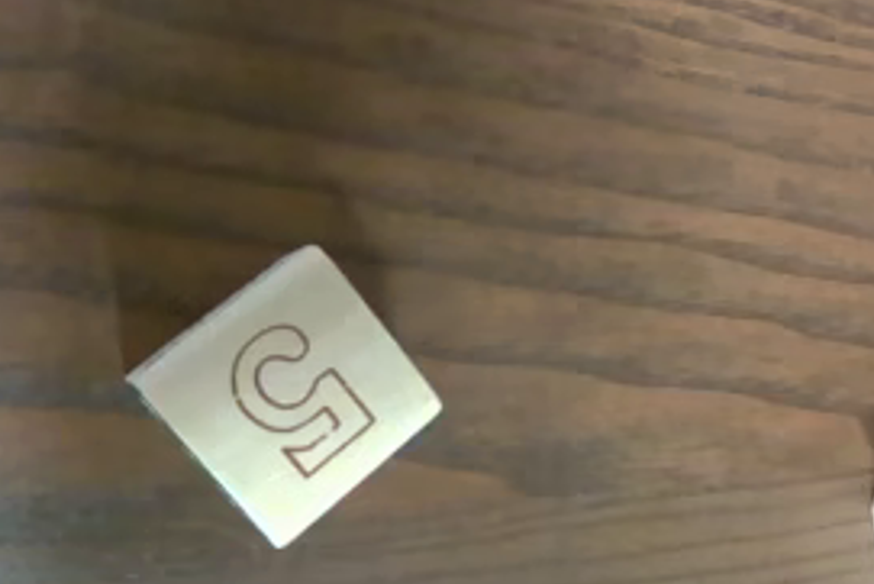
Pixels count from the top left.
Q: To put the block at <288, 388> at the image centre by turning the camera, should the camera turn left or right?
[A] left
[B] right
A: [A]
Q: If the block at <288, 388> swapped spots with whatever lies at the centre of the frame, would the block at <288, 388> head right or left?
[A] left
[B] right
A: [B]
